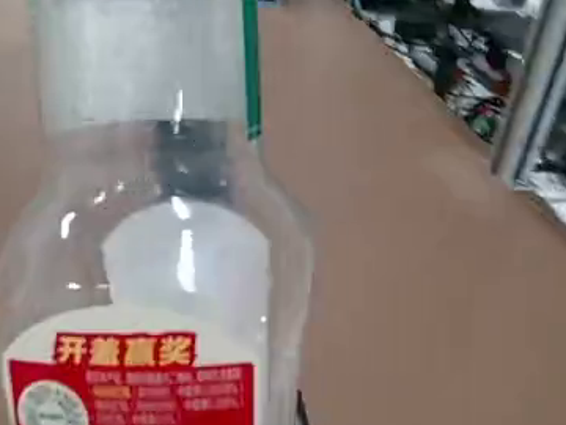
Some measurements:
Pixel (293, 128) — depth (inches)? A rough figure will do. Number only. 33
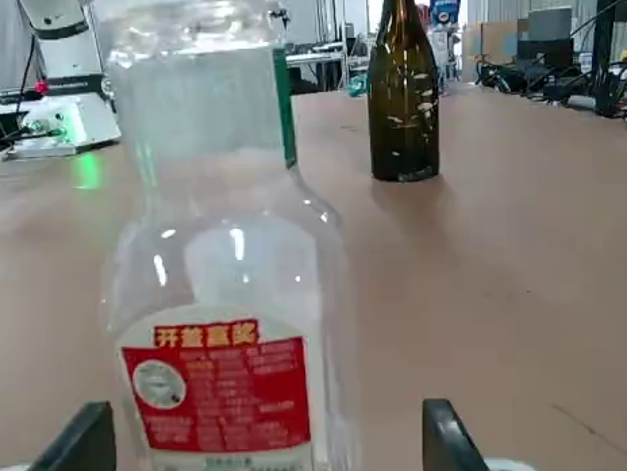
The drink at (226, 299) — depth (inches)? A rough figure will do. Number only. 4
